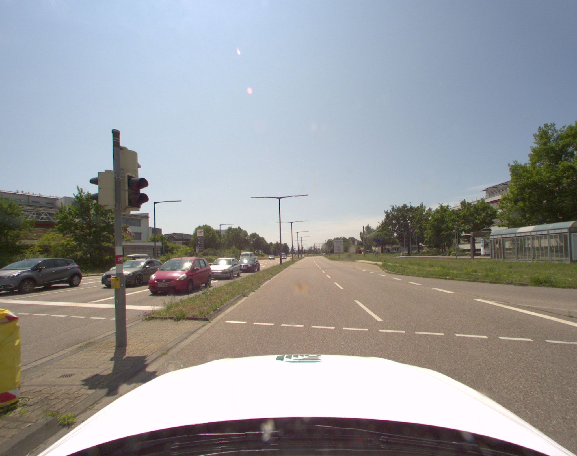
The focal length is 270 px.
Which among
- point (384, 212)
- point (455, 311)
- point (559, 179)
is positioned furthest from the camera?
point (384, 212)

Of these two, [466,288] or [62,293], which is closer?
[466,288]

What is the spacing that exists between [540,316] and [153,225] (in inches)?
1514

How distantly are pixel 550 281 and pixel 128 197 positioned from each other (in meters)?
15.7

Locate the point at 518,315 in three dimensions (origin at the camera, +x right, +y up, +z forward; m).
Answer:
(5.51, -2.07, 6.27)

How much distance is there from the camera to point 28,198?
67.9 metres

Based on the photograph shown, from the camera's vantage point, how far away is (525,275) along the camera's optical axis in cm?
1440

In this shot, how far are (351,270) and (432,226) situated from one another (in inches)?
1515

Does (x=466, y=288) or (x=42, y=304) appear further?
(x=466, y=288)

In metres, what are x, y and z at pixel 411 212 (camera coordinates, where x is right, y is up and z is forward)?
(30.05, 3.69, 66.68)

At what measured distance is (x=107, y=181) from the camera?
472cm

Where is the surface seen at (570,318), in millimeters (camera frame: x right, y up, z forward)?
(6303, -1999, 5811)

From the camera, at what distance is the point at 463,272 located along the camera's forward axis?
15877mm

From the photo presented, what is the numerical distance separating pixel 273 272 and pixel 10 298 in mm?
14194

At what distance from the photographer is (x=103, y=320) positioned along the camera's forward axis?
6.66 meters

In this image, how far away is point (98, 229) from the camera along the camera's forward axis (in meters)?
32.5

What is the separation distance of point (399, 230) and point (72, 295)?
70.5 meters

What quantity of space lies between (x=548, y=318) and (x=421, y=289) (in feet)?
18.1

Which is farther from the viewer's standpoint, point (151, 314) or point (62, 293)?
point (62, 293)

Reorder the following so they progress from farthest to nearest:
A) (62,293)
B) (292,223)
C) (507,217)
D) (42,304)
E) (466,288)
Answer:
(292,223) → (507,217) → (62,293) → (466,288) → (42,304)

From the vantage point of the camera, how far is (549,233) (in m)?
19.7

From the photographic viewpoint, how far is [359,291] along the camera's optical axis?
1086 centimetres

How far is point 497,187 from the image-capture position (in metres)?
59.3
